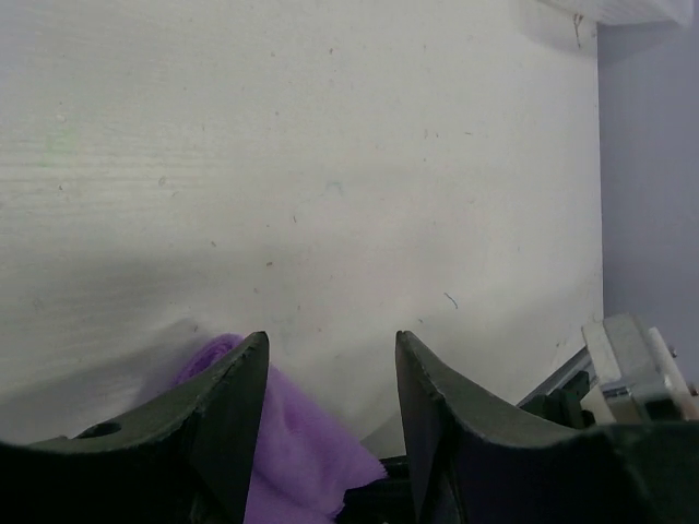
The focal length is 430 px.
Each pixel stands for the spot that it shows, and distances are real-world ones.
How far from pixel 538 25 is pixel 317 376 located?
45.9 cm

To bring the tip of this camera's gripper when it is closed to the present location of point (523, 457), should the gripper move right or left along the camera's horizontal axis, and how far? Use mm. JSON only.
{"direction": "right", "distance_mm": 25}

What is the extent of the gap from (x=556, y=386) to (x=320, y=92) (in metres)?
0.449

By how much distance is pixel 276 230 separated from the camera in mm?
227

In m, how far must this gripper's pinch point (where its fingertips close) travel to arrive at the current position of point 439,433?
0.074

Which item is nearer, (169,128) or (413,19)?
(169,128)

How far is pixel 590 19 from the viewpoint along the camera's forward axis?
0.592 m

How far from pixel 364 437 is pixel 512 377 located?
224mm

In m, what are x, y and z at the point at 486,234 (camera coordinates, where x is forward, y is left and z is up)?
(0.391, -0.119, 0.029)

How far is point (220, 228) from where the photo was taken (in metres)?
0.204

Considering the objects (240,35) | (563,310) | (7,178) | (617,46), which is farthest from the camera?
(617,46)

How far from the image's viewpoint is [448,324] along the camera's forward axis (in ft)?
1.146

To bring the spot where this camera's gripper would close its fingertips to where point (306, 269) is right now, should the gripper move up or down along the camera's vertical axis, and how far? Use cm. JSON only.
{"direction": "up", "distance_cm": 2.2}

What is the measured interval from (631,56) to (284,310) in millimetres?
699

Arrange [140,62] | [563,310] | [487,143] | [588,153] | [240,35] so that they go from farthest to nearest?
[588,153], [563,310], [487,143], [240,35], [140,62]

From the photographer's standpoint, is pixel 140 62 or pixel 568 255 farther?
pixel 568 255

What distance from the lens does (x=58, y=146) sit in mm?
157

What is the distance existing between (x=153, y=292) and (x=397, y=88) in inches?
8.31

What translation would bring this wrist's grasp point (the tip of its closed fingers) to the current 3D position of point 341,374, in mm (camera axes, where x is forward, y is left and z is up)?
(115, 1, -43)

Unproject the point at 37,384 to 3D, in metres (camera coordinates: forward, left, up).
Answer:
(0.154, 0.116, -0.044)

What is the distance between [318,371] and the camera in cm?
25.0

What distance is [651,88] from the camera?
2.060 ft

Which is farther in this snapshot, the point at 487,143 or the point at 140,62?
the point at 487,143

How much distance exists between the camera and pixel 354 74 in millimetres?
266

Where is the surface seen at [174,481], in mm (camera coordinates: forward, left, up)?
(66, 28, -34)

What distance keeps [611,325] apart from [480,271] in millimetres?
206

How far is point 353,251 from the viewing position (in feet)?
0.882
